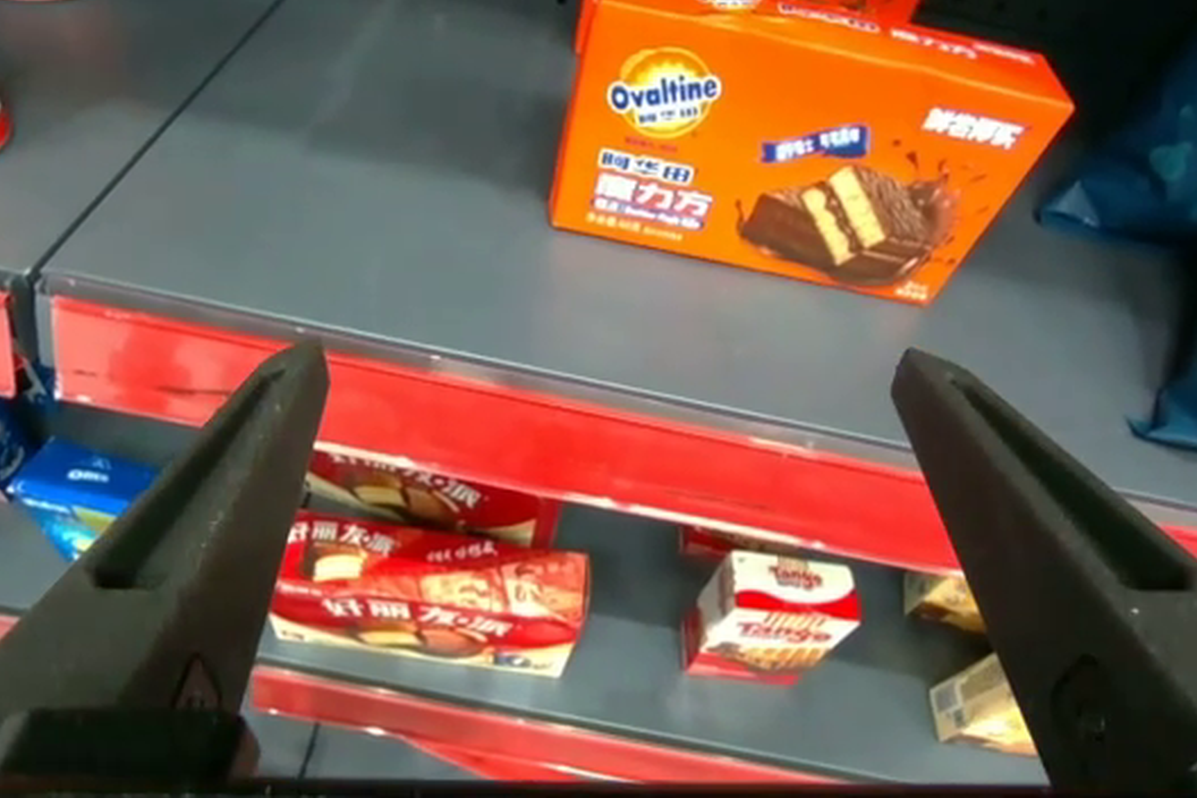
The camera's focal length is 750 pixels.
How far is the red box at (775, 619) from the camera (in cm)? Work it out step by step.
Actual size ≈ 12.1 cm
Opposite edges: (694, 609), (854, 629)
Size in pixels = √((854 - 694)² + (629 - 609)²) = 161 px
Depth = focal length · actual size / size in pixels = 750 · 12.1 / 161 = 56.4 cm
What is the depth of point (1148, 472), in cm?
28.6
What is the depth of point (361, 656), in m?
0.595
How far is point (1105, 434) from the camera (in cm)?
29.8
